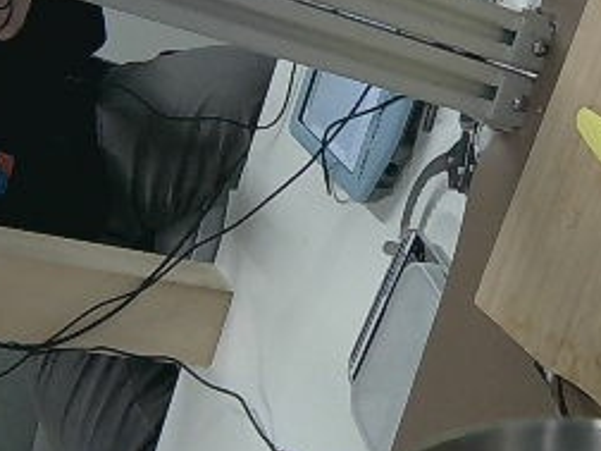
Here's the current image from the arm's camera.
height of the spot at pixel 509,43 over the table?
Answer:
25 mm
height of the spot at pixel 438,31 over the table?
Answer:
70 mm
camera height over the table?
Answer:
346 mm
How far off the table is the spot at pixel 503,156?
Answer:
0 mm
